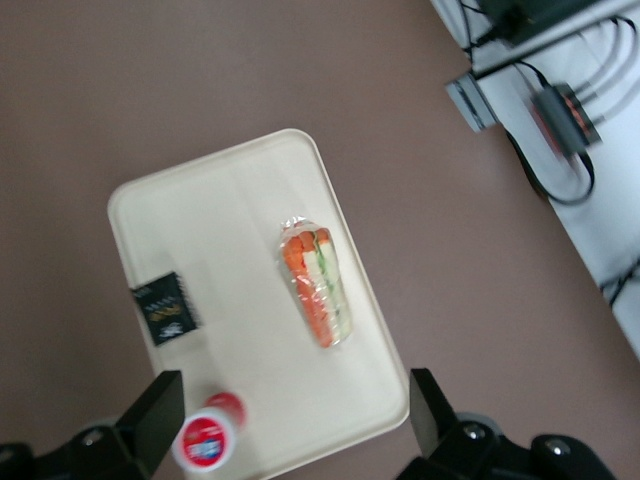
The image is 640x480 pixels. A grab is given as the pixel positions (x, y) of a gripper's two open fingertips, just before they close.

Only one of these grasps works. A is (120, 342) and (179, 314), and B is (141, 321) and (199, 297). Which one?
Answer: B

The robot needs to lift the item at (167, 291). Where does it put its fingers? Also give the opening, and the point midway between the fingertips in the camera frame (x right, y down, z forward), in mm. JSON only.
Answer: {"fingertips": [[140, 322], [199, 295]], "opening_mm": 74, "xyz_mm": [-181, 80, 452]}

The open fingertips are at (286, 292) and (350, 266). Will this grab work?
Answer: Yes

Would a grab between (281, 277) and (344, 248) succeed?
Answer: Yes

